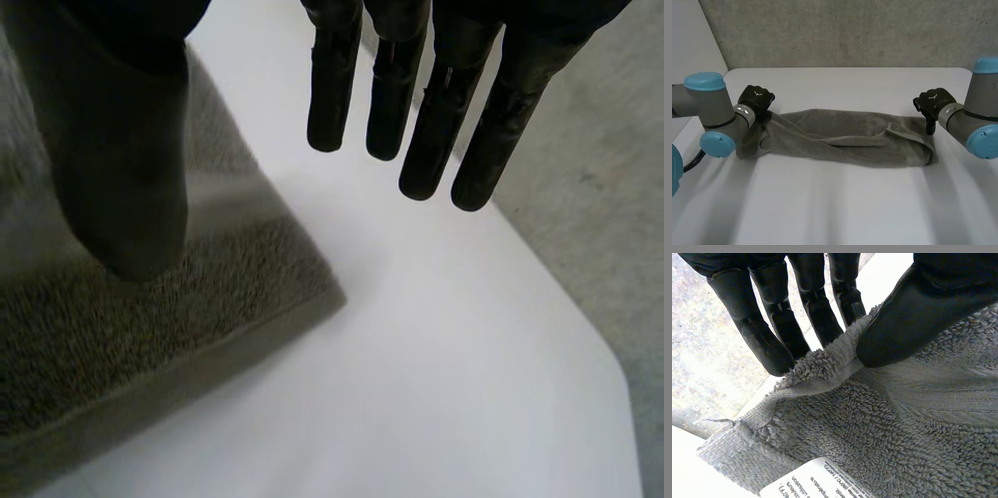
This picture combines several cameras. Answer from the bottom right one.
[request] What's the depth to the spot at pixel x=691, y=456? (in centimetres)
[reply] 41.9cm
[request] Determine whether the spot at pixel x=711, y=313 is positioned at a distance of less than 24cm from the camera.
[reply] no
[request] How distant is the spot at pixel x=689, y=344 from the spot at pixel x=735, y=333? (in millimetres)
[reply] 98mm
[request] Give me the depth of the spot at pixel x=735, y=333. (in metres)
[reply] 0.477m
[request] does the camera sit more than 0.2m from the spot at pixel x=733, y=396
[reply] yes
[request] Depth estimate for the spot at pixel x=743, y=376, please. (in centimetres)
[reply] 51.0cm
